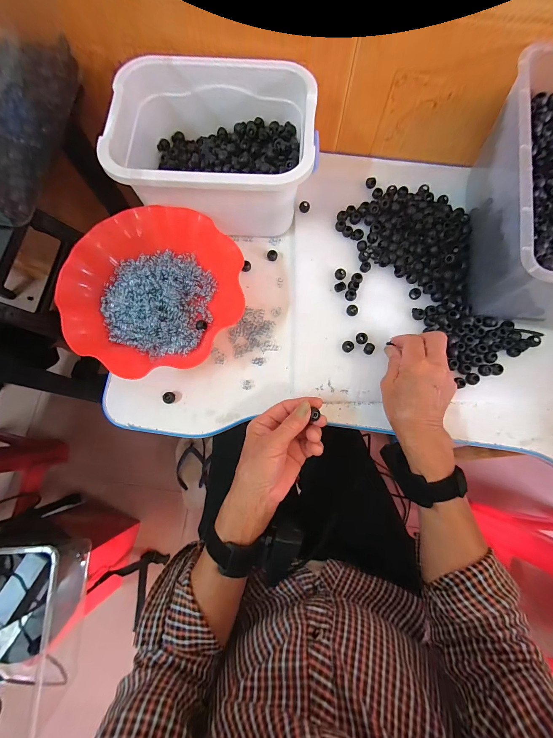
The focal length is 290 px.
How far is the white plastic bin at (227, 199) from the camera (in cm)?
40.0
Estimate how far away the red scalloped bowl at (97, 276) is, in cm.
38.9
